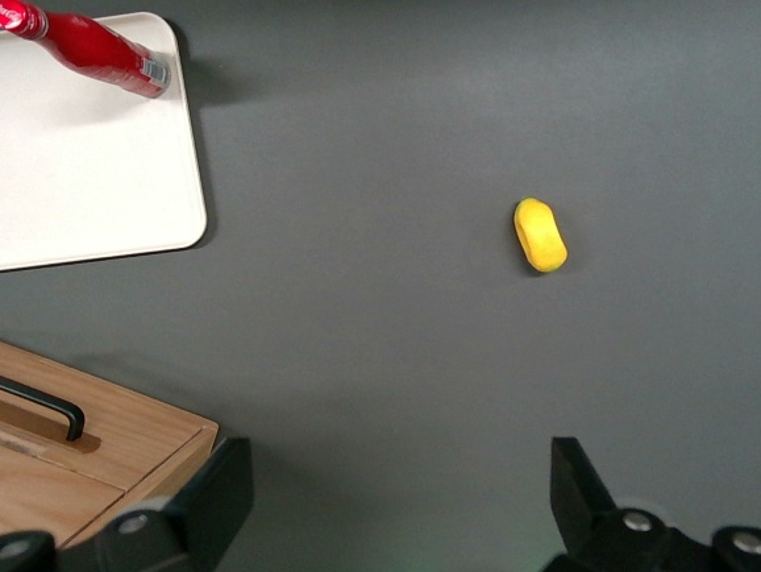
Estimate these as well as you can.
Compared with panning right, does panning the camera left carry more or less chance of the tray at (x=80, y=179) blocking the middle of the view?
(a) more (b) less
(a) more
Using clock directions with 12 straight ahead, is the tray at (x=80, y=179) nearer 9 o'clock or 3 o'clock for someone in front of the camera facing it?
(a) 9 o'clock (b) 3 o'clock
(b) 3 o'clock
